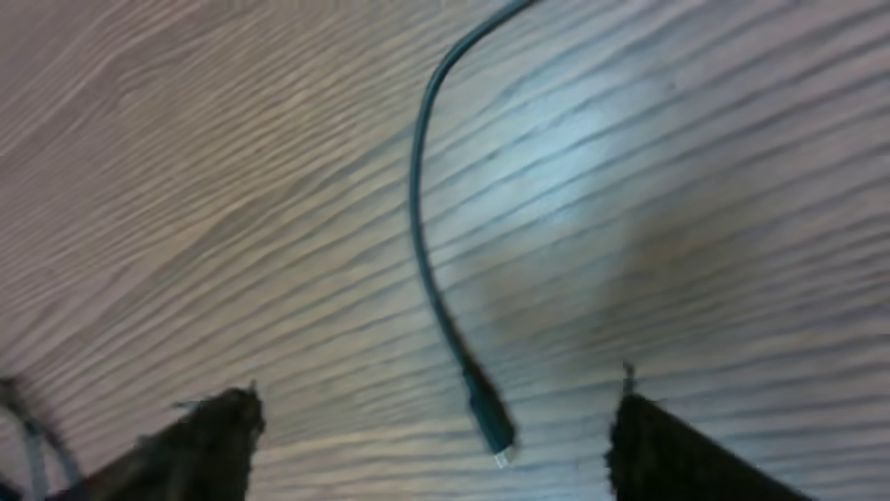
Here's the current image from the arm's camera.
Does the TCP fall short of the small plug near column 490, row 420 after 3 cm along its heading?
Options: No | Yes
Yes
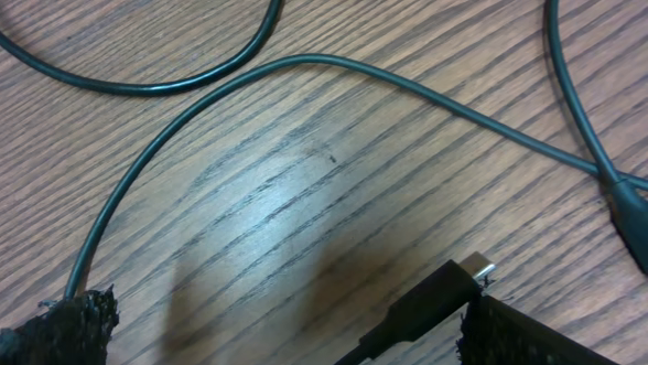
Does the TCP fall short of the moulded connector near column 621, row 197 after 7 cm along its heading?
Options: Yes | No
No
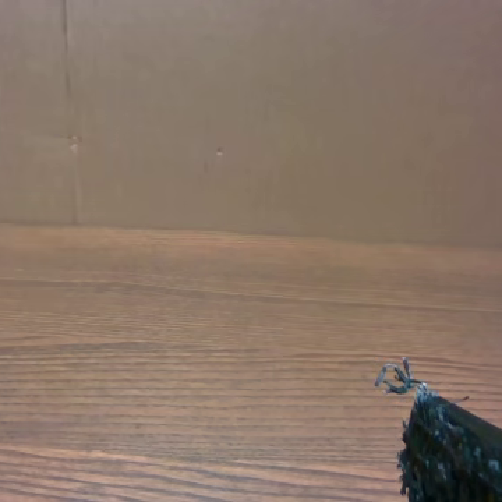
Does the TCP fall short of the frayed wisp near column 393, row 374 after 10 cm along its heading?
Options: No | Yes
Yes
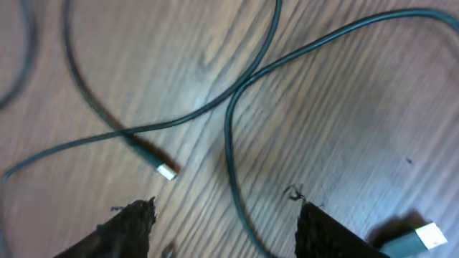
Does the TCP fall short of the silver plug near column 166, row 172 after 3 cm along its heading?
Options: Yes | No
Yes
